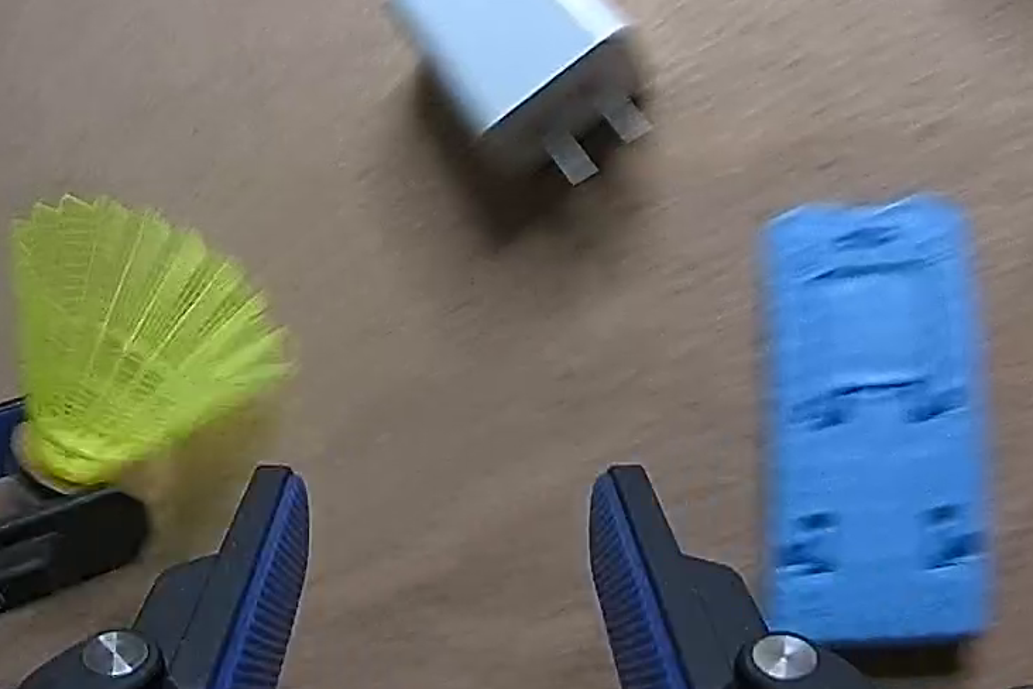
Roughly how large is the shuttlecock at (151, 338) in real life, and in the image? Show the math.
Actual size: about 5.4 cm
Opposite edges: (148, 212), (155, 461)
Size in the image = sqrt((155 - 148)^2 + (461 - 212)^2) = 249 px
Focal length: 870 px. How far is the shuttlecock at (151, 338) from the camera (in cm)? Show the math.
Depth = focal length * actual size / size in the image = 870 * 5.4 / 249 = 18.9 cm
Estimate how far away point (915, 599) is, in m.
0.113
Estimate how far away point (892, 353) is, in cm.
12.7
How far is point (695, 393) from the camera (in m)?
0.147
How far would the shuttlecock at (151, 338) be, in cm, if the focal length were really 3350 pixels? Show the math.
Depth = focal length * actual size / size in the image = 3350 * 5.4 / 249 = 72.7 cm
